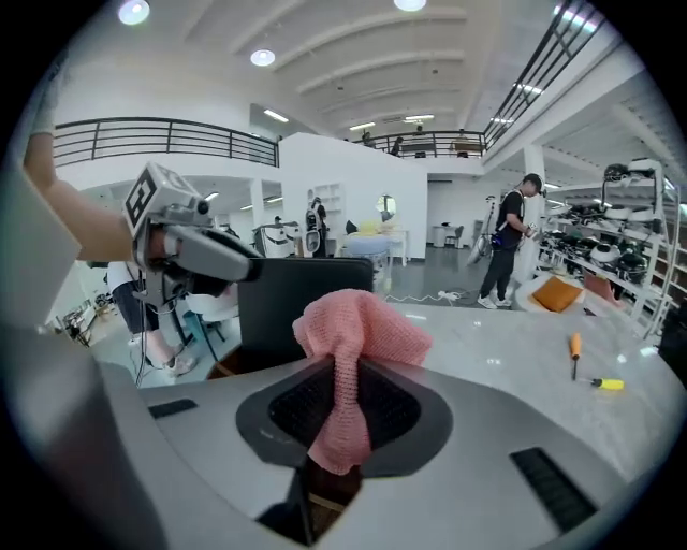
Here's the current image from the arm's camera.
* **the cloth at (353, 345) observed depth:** 0.09 m
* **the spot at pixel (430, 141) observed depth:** 3.81 m
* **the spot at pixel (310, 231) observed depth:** 3.31 m
